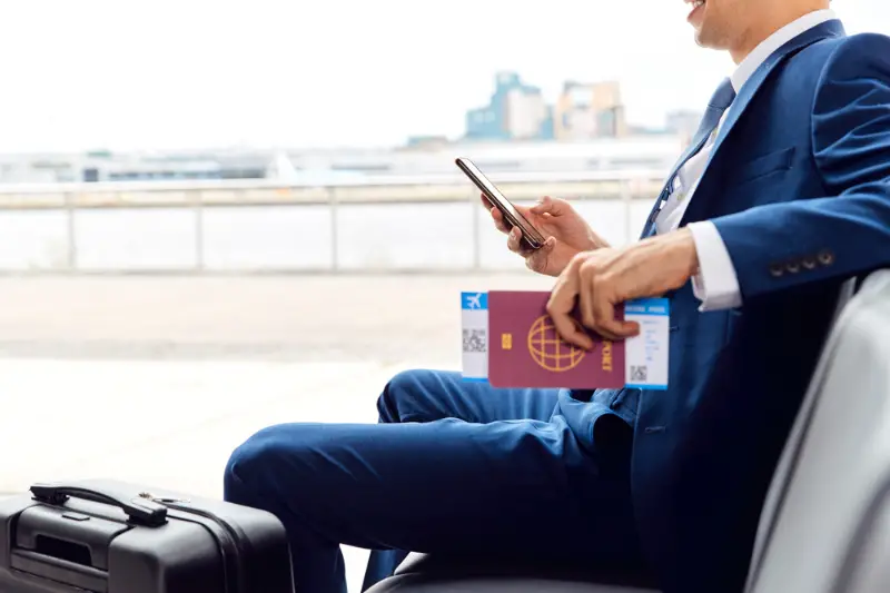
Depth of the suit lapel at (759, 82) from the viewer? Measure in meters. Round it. 1.6
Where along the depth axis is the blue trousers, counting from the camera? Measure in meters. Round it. 1.7
